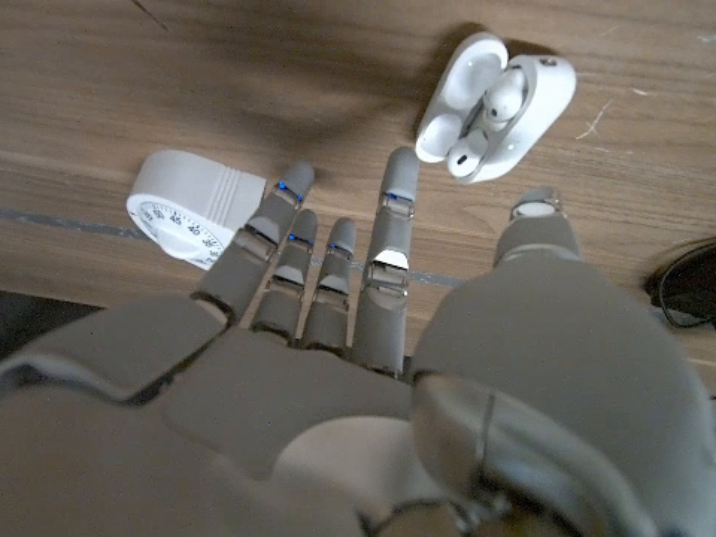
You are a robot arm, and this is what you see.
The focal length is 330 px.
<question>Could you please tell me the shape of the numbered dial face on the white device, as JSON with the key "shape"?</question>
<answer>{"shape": "round"}</answer>
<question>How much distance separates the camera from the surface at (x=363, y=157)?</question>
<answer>20.4 cm.</answer>
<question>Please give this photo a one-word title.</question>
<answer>Tabletop</answer>
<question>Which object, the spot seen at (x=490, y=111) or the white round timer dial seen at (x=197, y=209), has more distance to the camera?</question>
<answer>The white round timer dial.</answer>
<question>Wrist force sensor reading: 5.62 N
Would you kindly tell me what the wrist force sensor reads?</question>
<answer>5.62 N</answer>
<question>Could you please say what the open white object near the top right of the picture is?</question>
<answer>An earbud charging case</answer>
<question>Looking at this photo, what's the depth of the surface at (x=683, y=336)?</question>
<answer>36.2 cm.</answer>
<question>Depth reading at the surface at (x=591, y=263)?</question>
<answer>26.8 cm.</answer>
